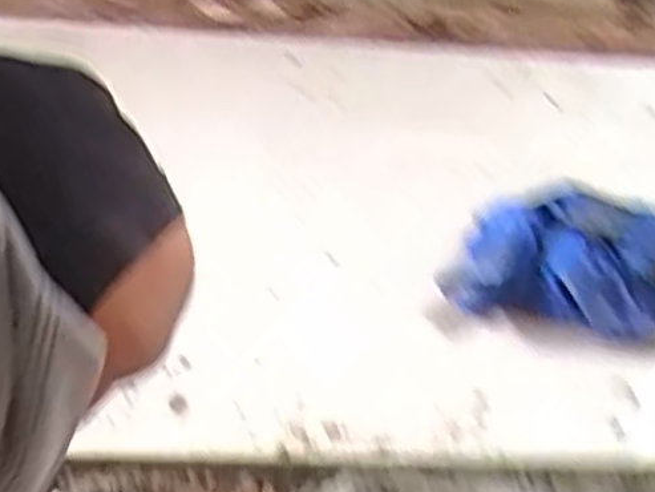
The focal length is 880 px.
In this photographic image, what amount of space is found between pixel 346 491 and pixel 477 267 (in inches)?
12.81

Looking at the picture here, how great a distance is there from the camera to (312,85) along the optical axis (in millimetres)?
1514

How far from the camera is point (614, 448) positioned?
705 mm

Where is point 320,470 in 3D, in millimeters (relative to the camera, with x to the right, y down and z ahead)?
(-5, 172, 668)

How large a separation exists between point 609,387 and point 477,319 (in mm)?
148

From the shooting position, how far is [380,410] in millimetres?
729

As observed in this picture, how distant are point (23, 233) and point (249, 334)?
60.2 centimetres

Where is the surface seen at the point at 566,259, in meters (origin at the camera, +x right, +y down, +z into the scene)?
(0.238, 0.014, 0.870)

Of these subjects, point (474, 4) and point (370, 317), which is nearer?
point (370, 317)

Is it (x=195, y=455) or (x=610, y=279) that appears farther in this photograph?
(x=610, y=279)

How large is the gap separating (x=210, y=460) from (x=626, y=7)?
2.192m

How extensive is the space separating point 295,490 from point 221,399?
4.27 inches

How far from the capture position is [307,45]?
1.591m

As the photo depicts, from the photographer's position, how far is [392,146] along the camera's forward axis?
62.08 inches

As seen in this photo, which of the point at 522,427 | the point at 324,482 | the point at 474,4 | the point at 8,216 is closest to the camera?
the point at 8,216

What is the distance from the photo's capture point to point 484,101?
1636 mm

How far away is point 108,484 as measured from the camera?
0.647 m

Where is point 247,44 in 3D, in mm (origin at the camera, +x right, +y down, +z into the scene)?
(-144, -363, 1599)

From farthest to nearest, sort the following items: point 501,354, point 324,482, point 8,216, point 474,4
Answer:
point 474,4
point 501,354
point 324,482
point 8,216

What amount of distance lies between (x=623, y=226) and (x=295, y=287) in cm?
34.9

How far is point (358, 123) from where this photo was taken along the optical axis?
158.4cm

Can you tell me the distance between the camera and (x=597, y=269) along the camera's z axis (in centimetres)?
86.8

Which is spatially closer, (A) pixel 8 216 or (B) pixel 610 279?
(A) pixel 8 216
